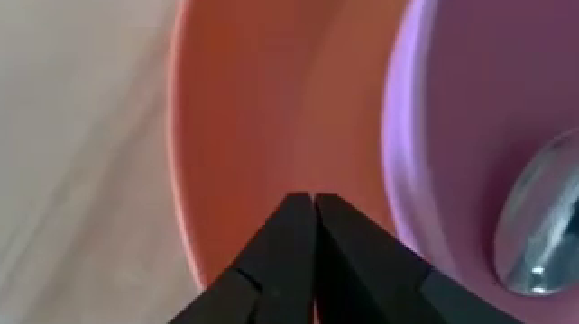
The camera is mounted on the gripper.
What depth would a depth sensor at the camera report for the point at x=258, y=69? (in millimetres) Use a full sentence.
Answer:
From where the picture was taken, the point at x=258, y=69 is about 166mm away.
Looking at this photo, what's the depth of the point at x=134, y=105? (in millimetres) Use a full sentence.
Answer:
As far as I can tell, the point at x=134, y=105 is 172mm from the camera.
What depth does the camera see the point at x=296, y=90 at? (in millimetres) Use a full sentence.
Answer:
From where the picture was taken, the point at x=296, y=90 is about 172mm away.
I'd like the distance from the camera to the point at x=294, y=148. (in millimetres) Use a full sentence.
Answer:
The depth of the point at x=294, y=148 is 171mm.
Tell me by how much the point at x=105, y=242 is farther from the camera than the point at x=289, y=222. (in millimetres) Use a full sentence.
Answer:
The offset in depth of the point at x=105, y=242 relative to the point at x=289, y=222 is 76mm.
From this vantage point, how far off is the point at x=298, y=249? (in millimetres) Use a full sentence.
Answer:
The estimated depth of the point at x=298, y=249 from the camera is 81mm.
